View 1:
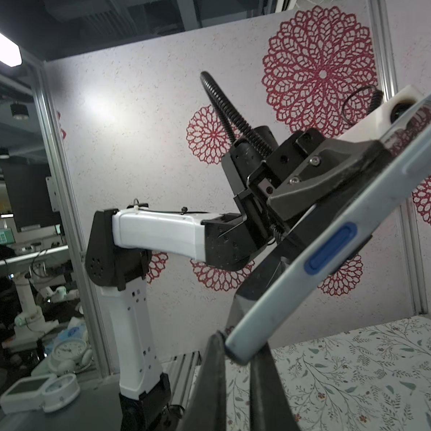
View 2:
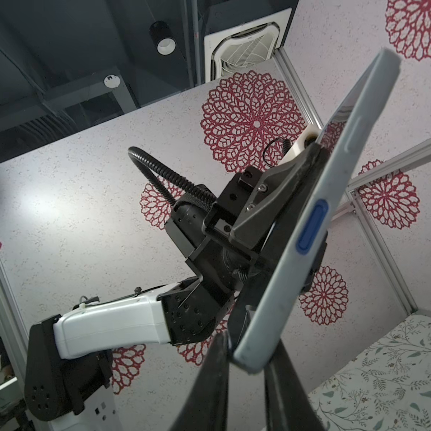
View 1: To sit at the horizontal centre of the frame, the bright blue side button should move left.
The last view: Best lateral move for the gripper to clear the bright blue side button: left.
